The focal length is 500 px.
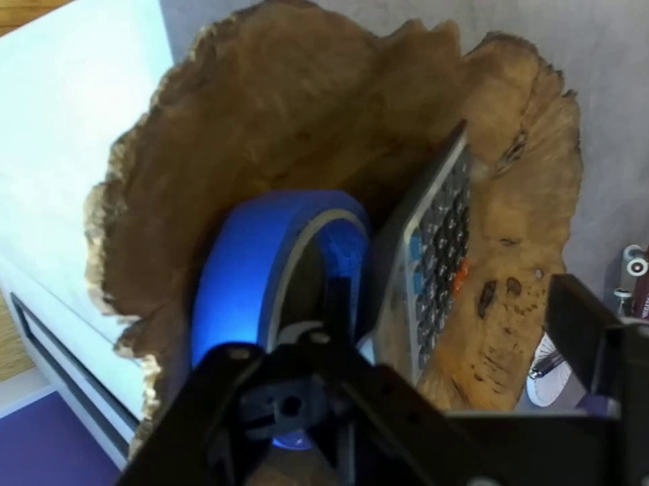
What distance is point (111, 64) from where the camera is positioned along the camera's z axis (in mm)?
218

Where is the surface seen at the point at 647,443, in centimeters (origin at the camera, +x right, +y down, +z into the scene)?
(5.1, 3.1, 7.4)

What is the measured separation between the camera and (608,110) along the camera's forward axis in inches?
18.05

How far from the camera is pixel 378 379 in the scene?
9.7 centimetres

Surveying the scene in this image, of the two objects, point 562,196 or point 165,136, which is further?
point 562,196

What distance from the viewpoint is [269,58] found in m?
0.16

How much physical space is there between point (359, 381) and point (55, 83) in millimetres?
267

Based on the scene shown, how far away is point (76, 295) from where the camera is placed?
0.43 meters

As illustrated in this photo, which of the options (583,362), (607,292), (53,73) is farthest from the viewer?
(607,292)

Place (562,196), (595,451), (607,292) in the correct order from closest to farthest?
(595,451)
(562,196)
(607,292)

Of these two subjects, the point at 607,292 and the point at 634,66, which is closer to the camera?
the point at 634,66

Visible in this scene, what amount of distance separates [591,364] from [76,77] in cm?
25.9

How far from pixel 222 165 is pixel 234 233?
0.03 metres

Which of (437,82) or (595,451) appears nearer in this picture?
(595,451)

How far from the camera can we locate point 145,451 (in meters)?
0.09

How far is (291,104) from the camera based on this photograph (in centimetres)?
18.3

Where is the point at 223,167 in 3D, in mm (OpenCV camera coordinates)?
(-34, -26, 169)

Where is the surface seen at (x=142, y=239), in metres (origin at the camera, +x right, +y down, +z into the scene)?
(-0.050, -0.001, 0.141)

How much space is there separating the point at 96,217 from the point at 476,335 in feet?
0.80

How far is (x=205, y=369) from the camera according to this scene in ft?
0.36

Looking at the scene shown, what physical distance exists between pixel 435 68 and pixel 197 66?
0.11 metres

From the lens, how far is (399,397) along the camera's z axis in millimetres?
92

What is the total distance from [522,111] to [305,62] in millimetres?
142
